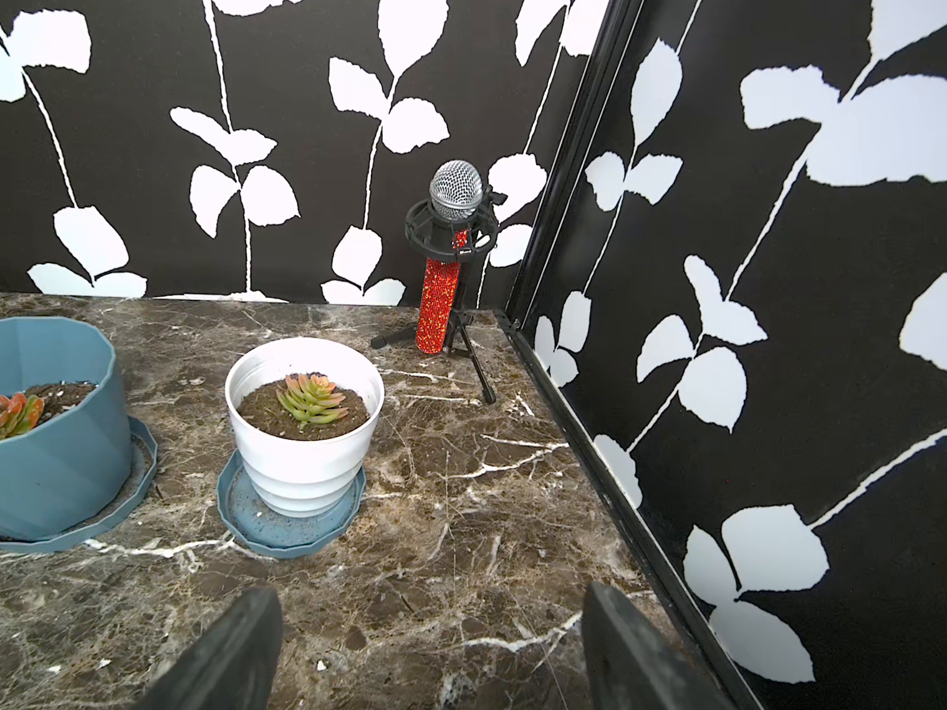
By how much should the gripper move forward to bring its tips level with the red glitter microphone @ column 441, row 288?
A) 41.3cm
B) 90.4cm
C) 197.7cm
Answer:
A
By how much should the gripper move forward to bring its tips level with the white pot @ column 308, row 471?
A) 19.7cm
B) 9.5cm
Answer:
A
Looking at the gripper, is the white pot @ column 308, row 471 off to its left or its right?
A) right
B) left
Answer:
B
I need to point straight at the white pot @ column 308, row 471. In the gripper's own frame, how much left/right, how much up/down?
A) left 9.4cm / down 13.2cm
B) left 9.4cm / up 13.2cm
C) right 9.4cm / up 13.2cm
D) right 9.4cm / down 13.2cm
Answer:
A
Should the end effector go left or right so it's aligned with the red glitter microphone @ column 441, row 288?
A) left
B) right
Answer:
B
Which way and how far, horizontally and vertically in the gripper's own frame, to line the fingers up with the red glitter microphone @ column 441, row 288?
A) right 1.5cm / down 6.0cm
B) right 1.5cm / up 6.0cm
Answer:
A
